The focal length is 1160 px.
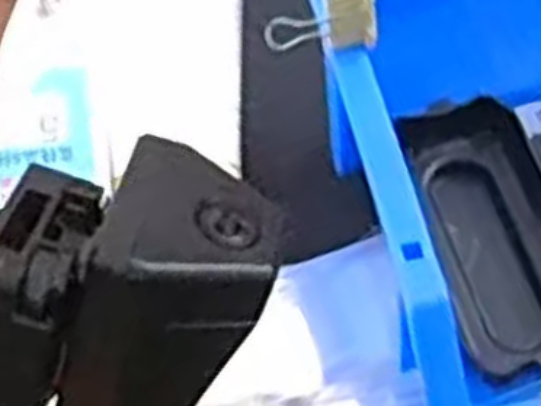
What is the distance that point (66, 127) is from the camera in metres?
0.42

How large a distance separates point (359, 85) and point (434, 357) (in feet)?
0.32

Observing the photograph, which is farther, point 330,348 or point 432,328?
point 330,348

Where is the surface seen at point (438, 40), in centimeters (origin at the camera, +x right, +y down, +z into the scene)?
(6.7, -6.5, 46.0)

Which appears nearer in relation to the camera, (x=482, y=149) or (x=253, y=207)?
(x=253, y=207)

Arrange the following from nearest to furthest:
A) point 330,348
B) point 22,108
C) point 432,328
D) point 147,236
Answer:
point 147,236, point 432,328, point 22,108, point 330,348

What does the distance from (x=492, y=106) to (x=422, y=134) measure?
29 mm

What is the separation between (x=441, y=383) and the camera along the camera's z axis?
343 mm

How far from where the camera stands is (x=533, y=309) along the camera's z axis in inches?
16.07

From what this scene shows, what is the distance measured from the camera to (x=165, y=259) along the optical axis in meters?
0.18

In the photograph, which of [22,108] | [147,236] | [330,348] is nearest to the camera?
[147,236]

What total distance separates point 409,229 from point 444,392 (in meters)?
0.05

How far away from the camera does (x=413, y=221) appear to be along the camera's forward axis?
0.35 meters

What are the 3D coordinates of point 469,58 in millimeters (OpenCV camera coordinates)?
(79, -57, 457)

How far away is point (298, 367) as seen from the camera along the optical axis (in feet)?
1.59

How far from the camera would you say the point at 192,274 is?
0.18 metres

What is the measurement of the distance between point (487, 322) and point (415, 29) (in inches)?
4.99

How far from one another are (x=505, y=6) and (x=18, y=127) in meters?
0.19

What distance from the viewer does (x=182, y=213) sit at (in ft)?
0.61

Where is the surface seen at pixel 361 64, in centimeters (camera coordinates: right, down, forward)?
(3.0, -4.6, 38.7)

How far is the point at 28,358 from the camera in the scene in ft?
0.63

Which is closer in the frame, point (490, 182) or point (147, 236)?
point (147, 236)

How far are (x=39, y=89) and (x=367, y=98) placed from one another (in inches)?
5.01
